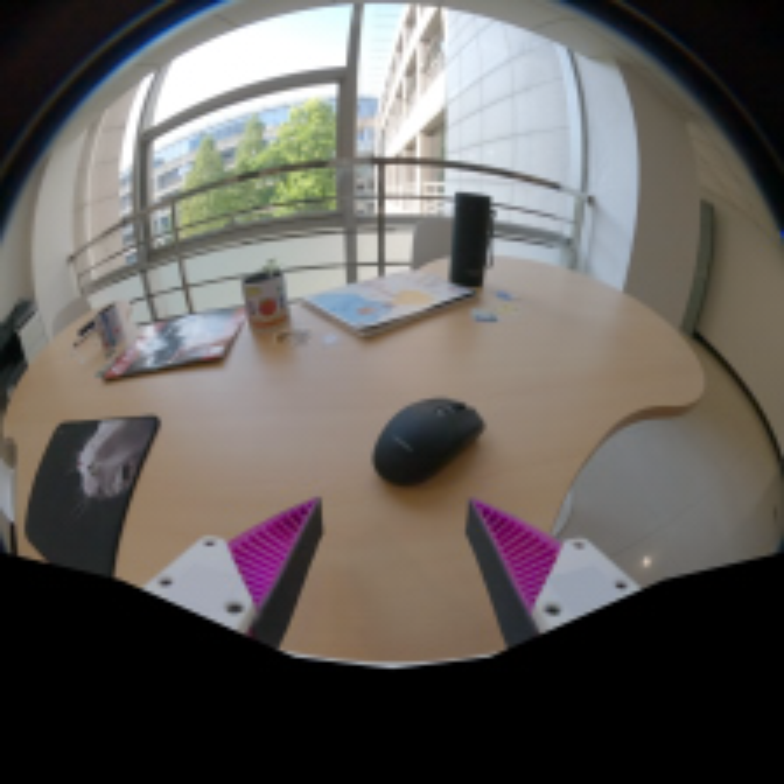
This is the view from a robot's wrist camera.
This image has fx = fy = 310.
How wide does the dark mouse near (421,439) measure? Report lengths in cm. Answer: About 5.7 centimetres.
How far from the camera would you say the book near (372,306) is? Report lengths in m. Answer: About 0.495 metres.
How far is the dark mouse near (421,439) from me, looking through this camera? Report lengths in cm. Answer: About 23.4 centimetres.
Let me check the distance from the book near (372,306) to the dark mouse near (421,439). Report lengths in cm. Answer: About 32.1 centimetres.
